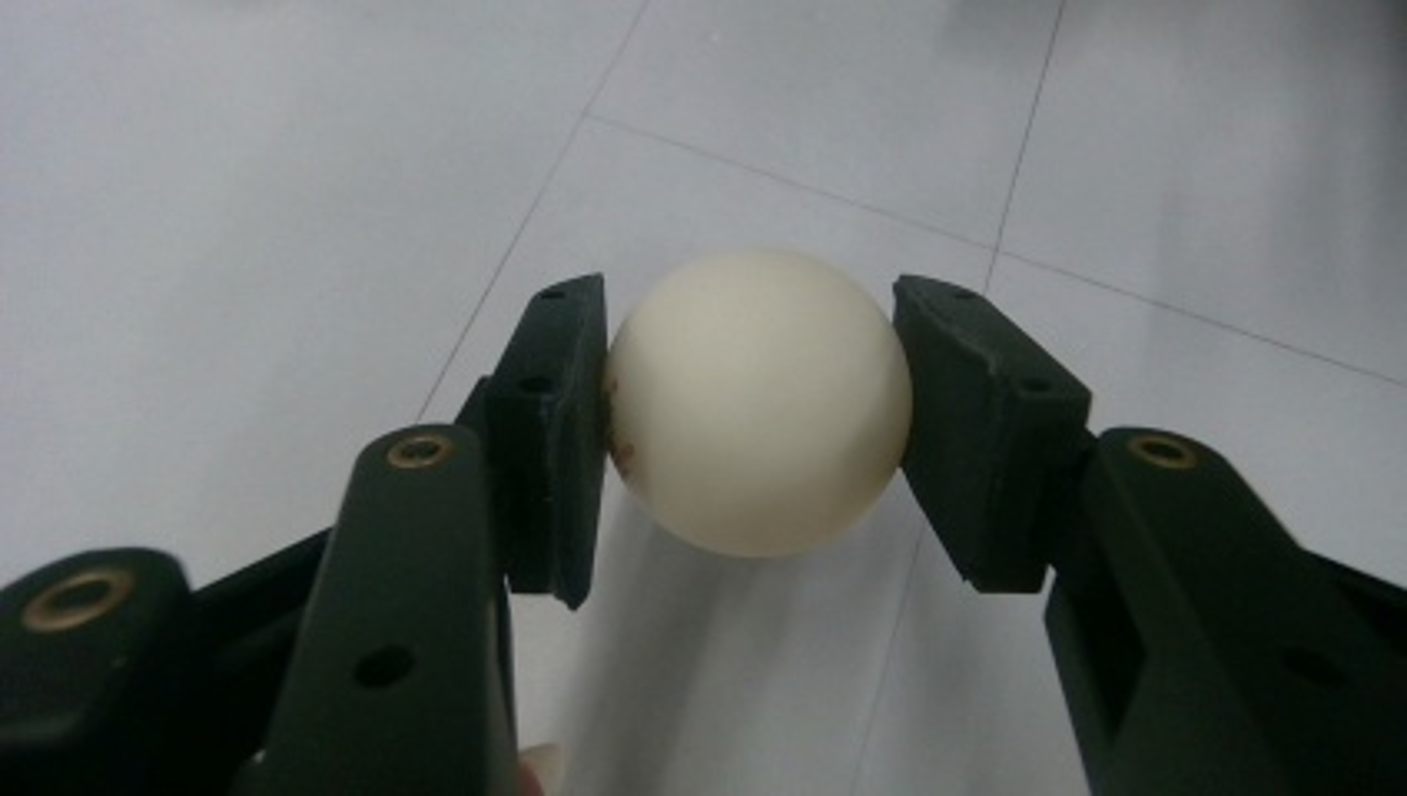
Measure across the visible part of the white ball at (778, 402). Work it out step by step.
Real span ≈ 3.4 cm
Endpoints: (612, 402), (910, 402)
Span in pixels = 910 − 612 = 298 px
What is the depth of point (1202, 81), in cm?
16.6
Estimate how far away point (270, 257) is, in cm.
14.2
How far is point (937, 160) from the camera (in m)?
0.156
